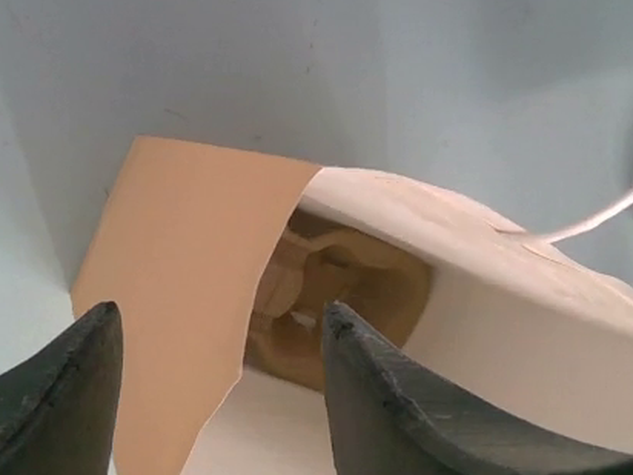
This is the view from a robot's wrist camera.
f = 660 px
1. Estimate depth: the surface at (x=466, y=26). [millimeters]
490 mm
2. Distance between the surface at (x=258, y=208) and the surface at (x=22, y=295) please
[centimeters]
26.3 cm
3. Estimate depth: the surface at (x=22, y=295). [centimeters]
39.1 cm
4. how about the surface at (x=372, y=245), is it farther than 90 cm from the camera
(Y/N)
N
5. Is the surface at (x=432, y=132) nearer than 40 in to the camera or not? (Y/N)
Y
